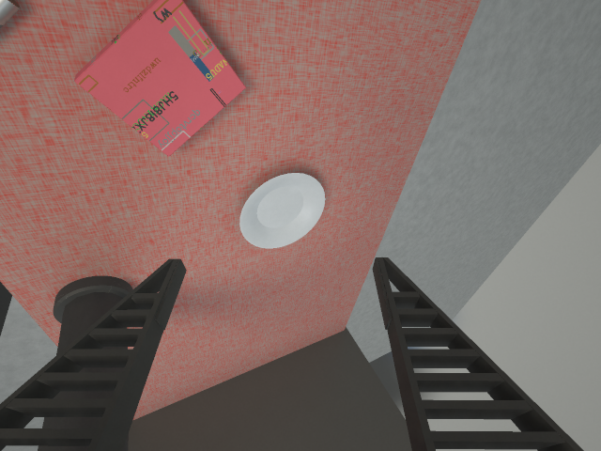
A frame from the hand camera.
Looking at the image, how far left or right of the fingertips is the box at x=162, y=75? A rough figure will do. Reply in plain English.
Measured sideways from the fingers, the position of the box is 0.12 metres to the left.
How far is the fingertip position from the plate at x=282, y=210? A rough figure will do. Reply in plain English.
The plate lies roughly 0.35 metres from the fingertips.
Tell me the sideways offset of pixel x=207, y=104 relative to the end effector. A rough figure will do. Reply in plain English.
Compared with the fingertips, pixel x=207, y=104 sits off to the side by 0.09 metres to the left.
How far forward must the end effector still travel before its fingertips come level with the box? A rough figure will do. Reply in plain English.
The approach depth from the fingertips to the box is about 0.21 metres.
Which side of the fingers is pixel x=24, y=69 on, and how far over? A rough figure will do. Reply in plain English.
In the left-right direction, pixel x=24, y=69 is displaced from the claw by 0.22 metres to the left.
